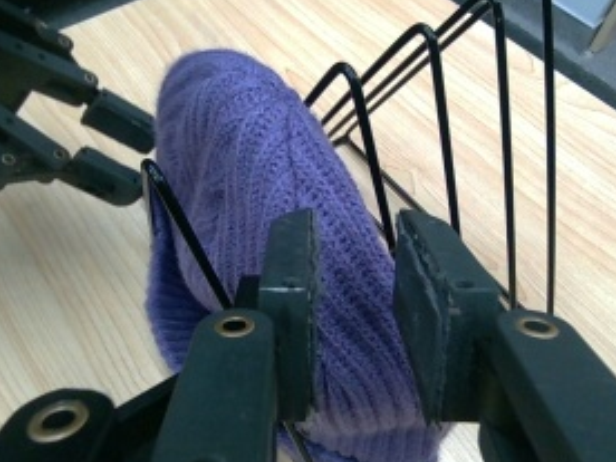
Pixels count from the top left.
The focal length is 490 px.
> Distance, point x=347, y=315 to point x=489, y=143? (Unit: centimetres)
29.4 cm.
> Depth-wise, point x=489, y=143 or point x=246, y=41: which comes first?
Point x=489, y=143.
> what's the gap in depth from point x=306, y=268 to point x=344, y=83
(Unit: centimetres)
31.1 cm.
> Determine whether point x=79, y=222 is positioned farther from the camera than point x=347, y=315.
Yes.
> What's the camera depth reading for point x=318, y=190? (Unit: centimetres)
11.8 cm.
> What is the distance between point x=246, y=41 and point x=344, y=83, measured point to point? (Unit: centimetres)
9.8 cm.
